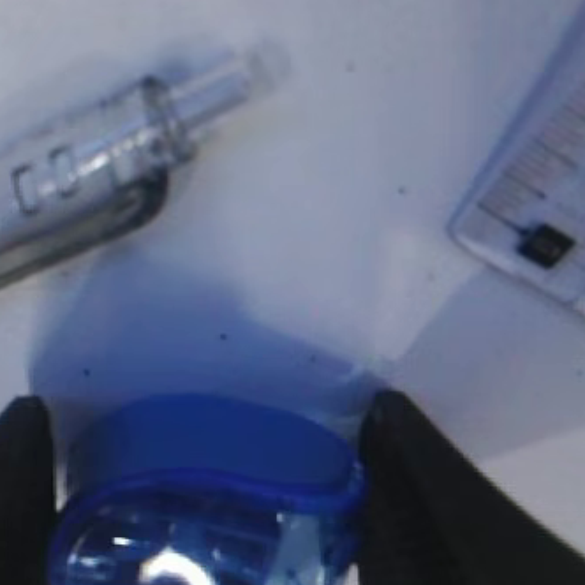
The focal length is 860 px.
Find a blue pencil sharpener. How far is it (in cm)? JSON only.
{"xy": [203, 547], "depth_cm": 10.6}
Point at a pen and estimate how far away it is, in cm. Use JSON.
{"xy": [78, 182], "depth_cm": 9.7}
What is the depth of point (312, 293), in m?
0.11
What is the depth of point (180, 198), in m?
0.11
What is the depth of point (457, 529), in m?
0.08
